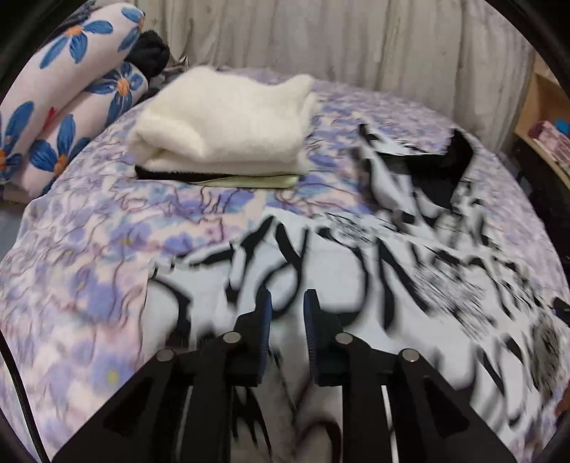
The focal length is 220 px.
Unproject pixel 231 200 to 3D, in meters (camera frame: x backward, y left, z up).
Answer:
(-0.264, 0.065, 0.051)

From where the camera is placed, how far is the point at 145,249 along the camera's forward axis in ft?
0.660

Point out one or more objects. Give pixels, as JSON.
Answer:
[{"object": "floral bedsheet", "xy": [82, 249]}, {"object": "curtain", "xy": [338, 39]}]

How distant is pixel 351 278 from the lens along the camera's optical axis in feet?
0.602

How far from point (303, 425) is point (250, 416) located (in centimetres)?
3.6

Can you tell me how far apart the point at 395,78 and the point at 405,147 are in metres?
0.966

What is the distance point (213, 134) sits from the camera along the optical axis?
24.2cm

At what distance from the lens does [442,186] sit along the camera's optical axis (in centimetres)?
28.8

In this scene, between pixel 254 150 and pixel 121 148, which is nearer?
pixel 254 150

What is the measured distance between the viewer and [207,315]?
147mm

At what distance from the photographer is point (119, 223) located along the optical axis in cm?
21.6

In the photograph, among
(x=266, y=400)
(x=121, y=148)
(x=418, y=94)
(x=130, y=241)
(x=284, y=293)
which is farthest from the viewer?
(x=418, y=94)

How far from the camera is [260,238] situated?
202 millimetres

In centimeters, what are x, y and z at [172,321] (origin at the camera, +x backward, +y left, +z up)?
(-13.8, 8.1, -5.8)

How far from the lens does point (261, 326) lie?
89 millimetres

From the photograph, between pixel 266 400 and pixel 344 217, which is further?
pixel 344 217

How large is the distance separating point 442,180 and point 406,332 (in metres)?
0.285

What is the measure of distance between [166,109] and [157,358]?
1.095 ft
